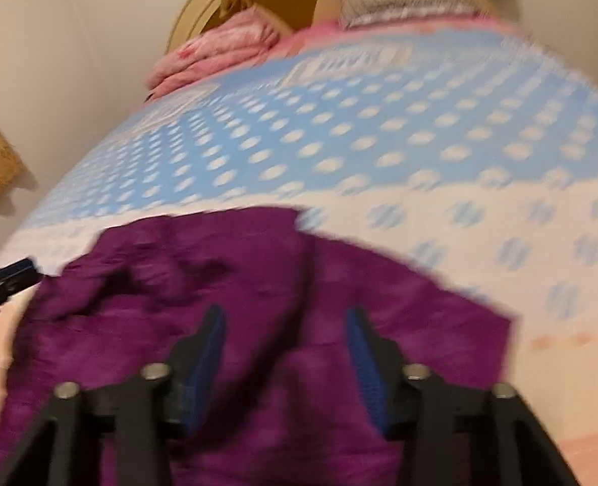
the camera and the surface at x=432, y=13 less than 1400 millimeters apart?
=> Yes
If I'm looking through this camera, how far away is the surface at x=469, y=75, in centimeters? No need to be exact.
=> About 42 centimeters
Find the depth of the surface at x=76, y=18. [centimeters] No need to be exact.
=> About 129 centimeters
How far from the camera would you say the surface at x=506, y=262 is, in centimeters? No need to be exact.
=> About 19 centimeters
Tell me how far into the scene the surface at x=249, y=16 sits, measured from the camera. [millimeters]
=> About 1158 millimeters
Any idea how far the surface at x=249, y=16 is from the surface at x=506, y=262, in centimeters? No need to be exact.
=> About 149 centimeters
